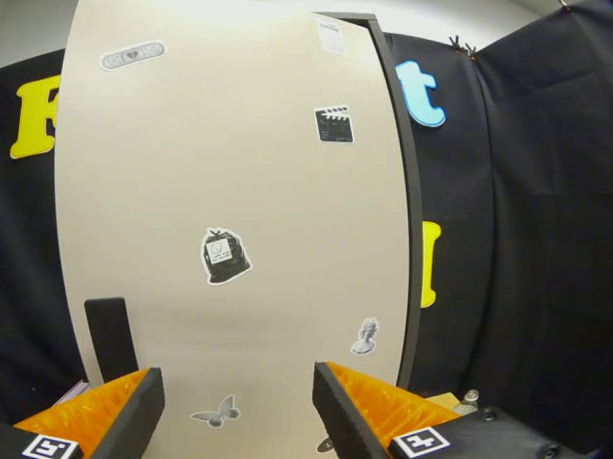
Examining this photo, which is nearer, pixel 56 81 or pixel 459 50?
pixel 56 81

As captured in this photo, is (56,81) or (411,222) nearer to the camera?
(411,222)

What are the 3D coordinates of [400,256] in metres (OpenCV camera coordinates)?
(0.111, 0.035, 0.372)

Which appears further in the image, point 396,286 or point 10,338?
point 10,338

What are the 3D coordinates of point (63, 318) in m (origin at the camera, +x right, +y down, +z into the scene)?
(-0.688, 0.303, 0.721)

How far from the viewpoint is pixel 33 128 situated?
693 millimetres

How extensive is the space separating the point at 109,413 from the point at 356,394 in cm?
9.5

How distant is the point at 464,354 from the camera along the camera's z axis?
3.579 ft

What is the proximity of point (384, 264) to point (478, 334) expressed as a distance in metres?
1.03

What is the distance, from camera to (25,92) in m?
0.67

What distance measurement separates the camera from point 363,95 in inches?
14.08

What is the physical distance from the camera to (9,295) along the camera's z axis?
2.170ft

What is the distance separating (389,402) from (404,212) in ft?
0.98

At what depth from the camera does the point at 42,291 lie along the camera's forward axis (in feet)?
2.31

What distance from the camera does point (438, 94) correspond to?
1.02 m

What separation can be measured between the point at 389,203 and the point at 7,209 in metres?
1.02

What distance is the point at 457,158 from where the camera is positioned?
1033 millimetres

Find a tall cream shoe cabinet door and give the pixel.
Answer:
[227, 191]
